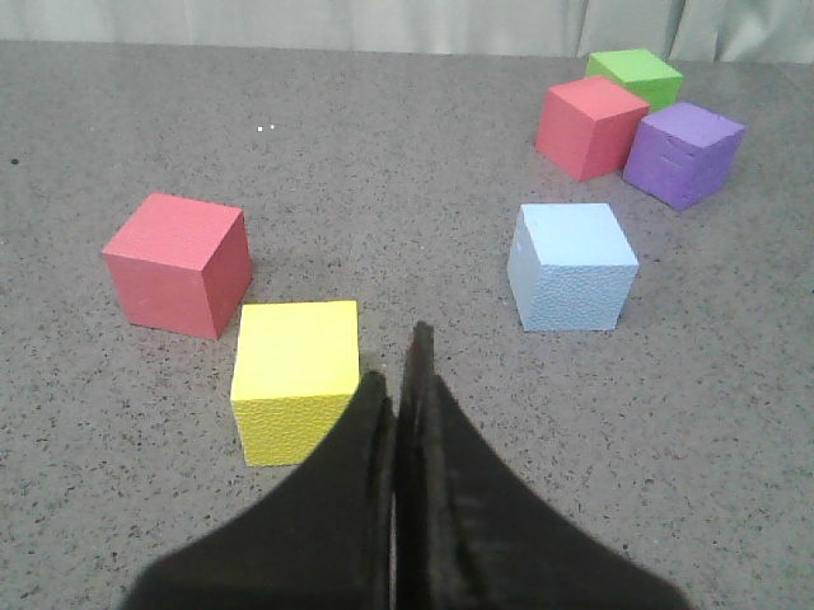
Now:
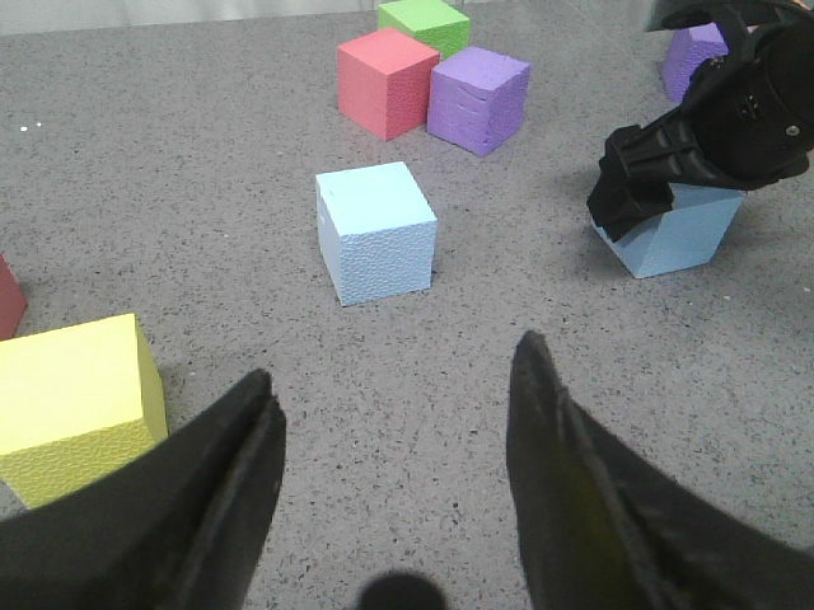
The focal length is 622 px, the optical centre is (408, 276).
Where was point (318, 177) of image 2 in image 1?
[523, 207]
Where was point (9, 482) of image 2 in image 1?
[240, 425]
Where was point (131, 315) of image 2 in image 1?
[353, 302]
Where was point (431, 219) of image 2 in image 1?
[633, 263]
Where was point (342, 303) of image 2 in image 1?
[525, 328]
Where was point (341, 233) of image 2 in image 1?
[543, 262]
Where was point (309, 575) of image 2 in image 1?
hidden
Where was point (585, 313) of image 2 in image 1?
[780, 386]
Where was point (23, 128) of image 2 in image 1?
[259, 129]
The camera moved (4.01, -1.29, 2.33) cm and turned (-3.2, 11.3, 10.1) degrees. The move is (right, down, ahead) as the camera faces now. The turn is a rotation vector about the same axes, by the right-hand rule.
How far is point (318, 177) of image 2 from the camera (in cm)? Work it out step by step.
Match in image 1: (523, 207)
Lens distortion: small
Without the rotation = (523, 207) rotated by (3.2, -11.3, -10.1) degrees = (383, 165)
Shift in x = 383 - 318 = 65 px
Pixels from centre = 383 - 408 = -25 px
Depth = (focal length * move right - pixels from centre * move ahead) / shift = (622 * 4.01 - (-25) * 2.33) / 65 = (2494.22 - (-58.25)) / 65 = 2552.47 / 65 = 39.3 cm
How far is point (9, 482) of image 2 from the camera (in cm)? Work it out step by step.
Match in image 1: (240, 425)
Lens distortion: small
Without the rotation = (240, 425) rotated by (3.2, -11.3, -10.1) degrees = (132, 438)
Shift in x = 132 - 9 = 123 px
Pixels from centre = 132 - 408 = -276 px
Depth = (focal length * move right - pixels from centre * move ahead) / shift = (622 * 4.01 - (-276) * 2.33) / 123 = (2494.22 - (-643.08)) / 123 = 3137.3 / 123 = 25.5 cm
